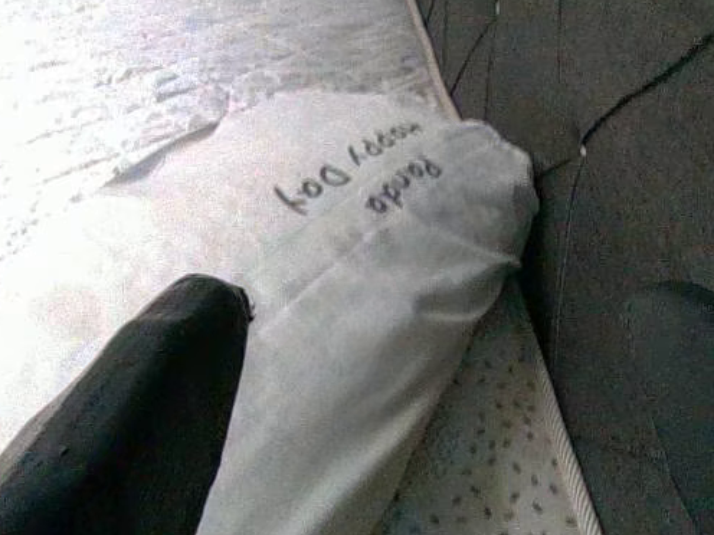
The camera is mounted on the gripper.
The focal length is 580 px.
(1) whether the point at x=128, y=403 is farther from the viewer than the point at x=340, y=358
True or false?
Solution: false
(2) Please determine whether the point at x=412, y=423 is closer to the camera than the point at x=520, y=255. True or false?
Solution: true
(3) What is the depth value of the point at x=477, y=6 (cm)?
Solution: Estimated at 69.6 cm.
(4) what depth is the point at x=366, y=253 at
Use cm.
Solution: Maybe 36.7 cm.
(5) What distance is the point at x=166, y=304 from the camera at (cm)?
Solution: Depth: 8.7 cm.
